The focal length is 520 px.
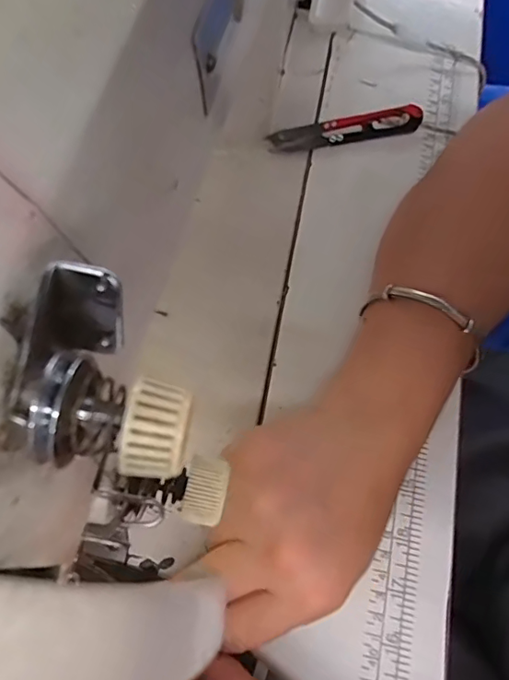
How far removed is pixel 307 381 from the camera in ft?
1.001

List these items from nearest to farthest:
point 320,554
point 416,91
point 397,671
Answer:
1. point 320,554
2. point 397,671
3. point 416,91

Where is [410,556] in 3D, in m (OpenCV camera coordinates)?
(0.082, 0.114, 0.275)

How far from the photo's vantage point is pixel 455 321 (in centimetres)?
25.8

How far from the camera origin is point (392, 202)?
0.349 m

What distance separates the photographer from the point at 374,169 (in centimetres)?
35.8

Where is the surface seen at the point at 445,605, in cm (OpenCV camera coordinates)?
(9.8, 13.7, 26.8)

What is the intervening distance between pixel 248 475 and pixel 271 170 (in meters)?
0.218

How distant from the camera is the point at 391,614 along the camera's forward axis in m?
0.263

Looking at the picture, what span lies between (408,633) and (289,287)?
0.199 metres

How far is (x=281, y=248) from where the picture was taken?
1.091ft

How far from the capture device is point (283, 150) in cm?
35.9

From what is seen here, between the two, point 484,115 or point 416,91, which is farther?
point 416,91

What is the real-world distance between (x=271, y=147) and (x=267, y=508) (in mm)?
248

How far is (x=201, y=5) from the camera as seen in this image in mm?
126

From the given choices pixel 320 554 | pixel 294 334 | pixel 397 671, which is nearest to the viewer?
pixel 320 554

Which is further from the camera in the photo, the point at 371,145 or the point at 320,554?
the point at 371,145

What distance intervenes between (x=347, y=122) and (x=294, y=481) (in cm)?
26.3

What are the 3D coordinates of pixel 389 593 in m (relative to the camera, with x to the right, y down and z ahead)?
(0.069, 0.130, 0.267)

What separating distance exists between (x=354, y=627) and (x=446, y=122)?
33.9 cm

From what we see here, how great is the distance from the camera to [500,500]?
0.447m

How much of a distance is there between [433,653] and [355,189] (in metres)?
0.274

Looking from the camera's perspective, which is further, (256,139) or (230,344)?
(256,139)
